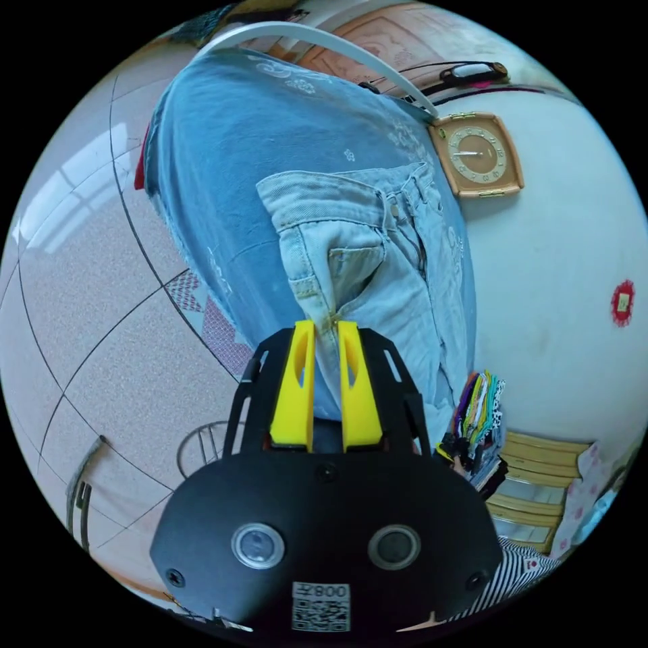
Estimate how far from the lens the surface at column 197, row 372 is. Measure in centimetres.
Approximately 63.3 centimeters.
How far back from the surface at column 363, row 179 is the surface at column 484, row 318 along the optical axis in centimetres?
78.4 centimeters behind.
how far between the surface at column 391, row 297 and the surface at column 449, row 397
Measure in centimetres.
85.3 centimeters
So how far is the surface at column 223, row 212 from the surface at column 210, row 310 in centimetres?
Approximately 58.6 centimeters.
Between the surface at column 210, row 310 and the surface at column 449, row 397, which is further from where the shot was taken?
It would be the surface at column 449, row 397.
please estimate depth for the surface at column 391, row 297
Measure in centimetres.
Maybe 29.9 centimeters.
